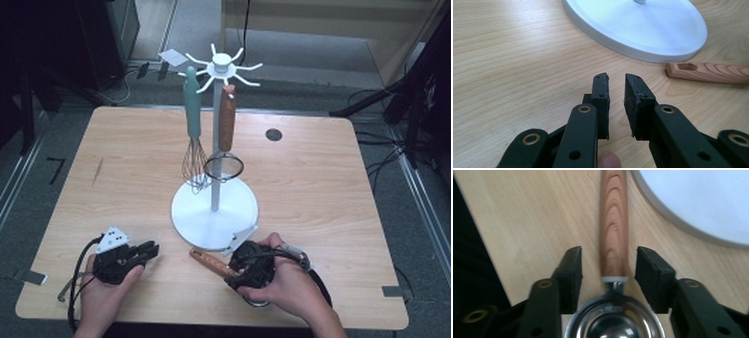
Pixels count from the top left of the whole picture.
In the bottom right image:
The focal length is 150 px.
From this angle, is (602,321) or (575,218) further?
(575,218)

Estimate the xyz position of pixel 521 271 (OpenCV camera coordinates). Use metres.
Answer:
(-0.072, 0.016, 0.137)

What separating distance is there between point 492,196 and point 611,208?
0.383 feet

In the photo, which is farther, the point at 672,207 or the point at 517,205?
the point at 517,205

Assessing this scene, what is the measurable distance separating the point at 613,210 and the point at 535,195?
0.08 meters

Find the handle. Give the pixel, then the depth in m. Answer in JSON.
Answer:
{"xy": [614, 223], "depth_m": 0.120}

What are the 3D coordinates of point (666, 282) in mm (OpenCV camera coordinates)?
(32, 14, 73)

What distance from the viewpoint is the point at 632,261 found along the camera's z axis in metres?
0.13

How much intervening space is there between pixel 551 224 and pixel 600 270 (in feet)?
0.21

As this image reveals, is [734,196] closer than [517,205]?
Yes

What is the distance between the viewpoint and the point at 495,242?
14.1 cm

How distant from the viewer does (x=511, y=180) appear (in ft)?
0.48

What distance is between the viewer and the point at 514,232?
14.1cm

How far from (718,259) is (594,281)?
0.347 feet

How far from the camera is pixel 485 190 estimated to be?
14.7cm

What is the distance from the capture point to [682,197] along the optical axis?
12.3cm

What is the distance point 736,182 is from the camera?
0.12 metres

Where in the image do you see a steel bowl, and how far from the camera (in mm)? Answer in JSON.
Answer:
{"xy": [615, 324], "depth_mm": 112}

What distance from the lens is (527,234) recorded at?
0.460 feet
